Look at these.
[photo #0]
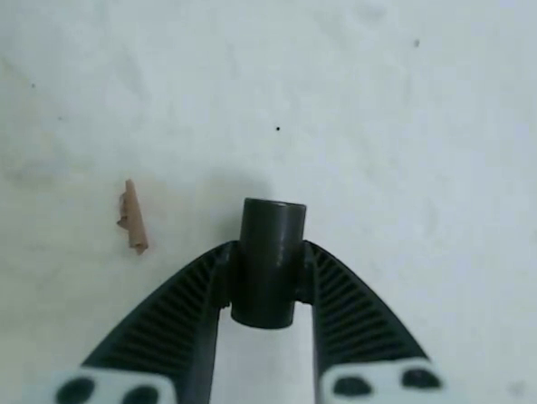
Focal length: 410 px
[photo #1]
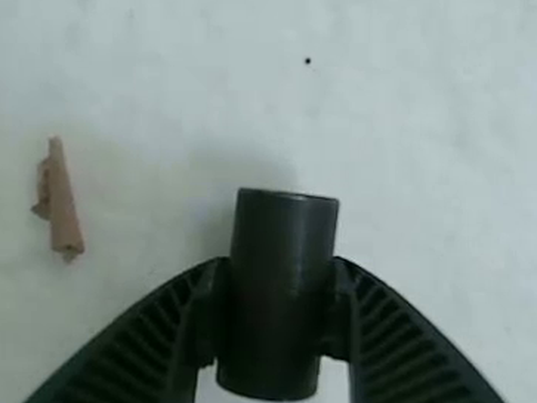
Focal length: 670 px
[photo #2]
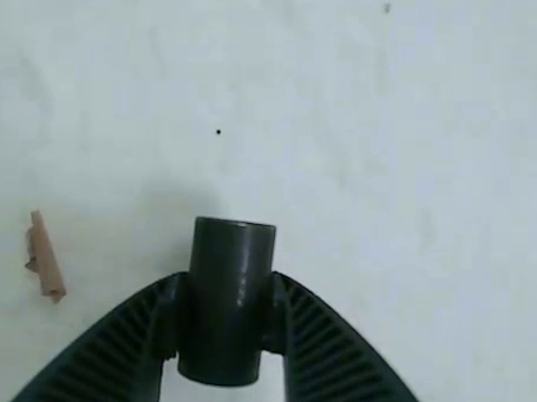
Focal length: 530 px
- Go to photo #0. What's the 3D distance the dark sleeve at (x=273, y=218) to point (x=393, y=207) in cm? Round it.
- 4 centimetres
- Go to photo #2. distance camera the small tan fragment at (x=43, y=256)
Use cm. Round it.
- 13 centimetres
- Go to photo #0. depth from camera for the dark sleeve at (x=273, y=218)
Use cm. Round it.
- 11 centimetres
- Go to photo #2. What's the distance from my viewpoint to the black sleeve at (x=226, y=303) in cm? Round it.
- 11 centimetres
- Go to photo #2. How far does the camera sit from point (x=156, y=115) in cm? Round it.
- 13 centimetres
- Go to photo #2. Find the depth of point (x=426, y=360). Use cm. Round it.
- 14 centimetres
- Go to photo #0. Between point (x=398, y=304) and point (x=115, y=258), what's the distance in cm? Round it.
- 9 centimetres
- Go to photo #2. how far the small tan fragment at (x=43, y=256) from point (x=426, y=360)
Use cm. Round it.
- 10 centimetres
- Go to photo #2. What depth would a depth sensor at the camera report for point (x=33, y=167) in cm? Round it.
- 13 centimetres
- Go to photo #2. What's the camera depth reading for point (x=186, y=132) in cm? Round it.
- 13 centimetres
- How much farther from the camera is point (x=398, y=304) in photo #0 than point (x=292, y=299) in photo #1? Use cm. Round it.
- 2 centimetres
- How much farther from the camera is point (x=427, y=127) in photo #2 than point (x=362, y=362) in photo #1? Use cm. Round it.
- 4 centimetres
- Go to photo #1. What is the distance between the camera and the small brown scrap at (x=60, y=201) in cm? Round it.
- 12 centimetres
